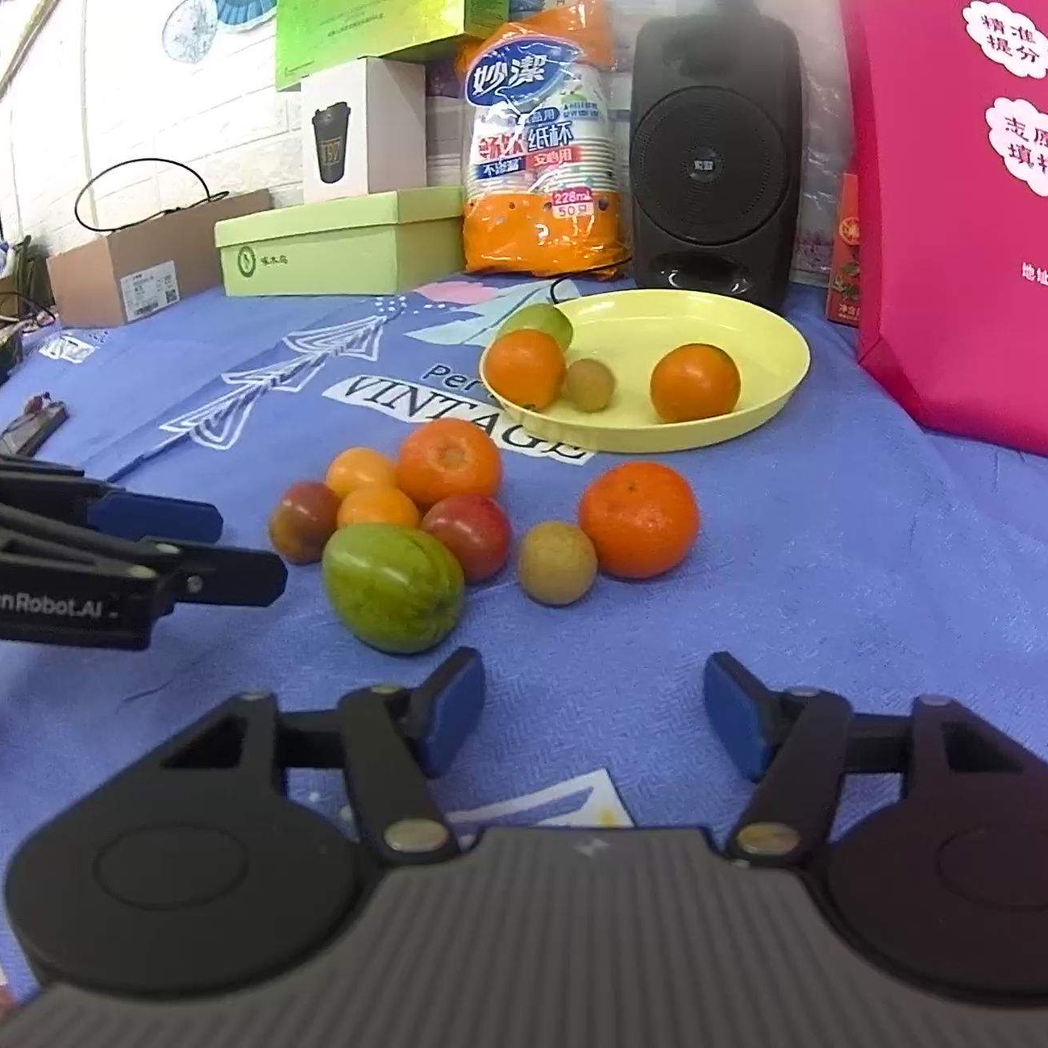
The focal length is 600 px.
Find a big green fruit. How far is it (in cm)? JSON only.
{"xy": [392, 584], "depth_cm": 17.1}
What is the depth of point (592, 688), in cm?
17.3
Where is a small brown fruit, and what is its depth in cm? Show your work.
Location: (558, 562)
Endpoints: (556, 521), (556, 606)
Size in the image = 606 − 521 = 85 px
True size ≈ 2.8 cm
Distance from the camera = focal length × true size ÷ size in the image = 600 × 2.8 ÷ 85 = 19.8 cm
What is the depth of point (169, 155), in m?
0.714
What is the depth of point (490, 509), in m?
0.214
